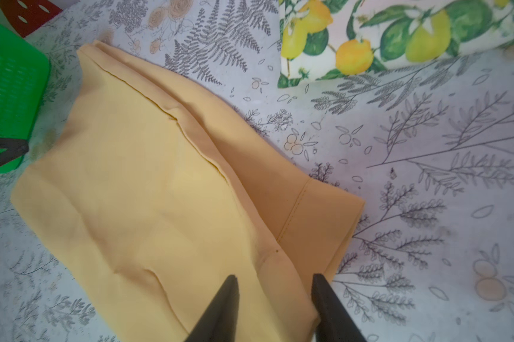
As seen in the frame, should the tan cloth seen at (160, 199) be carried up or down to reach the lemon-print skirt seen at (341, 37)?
up
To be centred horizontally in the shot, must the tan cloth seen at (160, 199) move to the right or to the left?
right
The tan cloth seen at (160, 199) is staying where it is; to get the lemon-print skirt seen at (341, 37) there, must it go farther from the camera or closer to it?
farther
